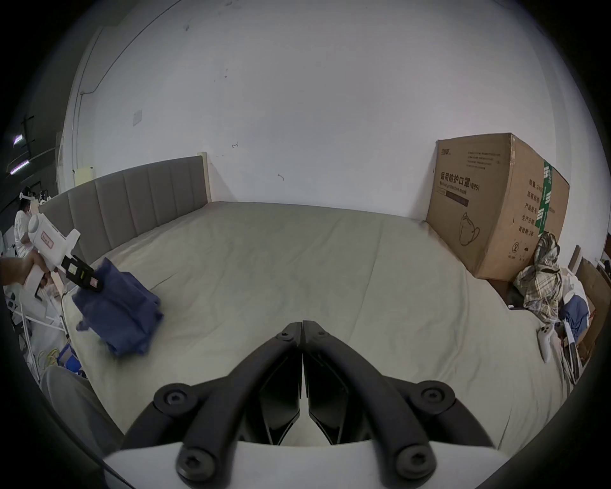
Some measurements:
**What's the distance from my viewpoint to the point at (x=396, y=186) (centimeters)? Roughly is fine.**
Estimated at 93 centimeters.

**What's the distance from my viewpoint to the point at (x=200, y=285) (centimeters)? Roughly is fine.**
Estimated at 41 centimeters.

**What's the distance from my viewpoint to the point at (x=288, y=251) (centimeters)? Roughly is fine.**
Estimated at 57 centimeters.

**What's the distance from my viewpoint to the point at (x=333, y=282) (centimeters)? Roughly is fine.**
Estimated at 44 centimeters.

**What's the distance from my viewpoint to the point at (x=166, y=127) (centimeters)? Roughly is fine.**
Estimated at 107 centimeters.

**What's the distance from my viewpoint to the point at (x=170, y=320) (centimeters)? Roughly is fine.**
Estimated at 29 centimeters.

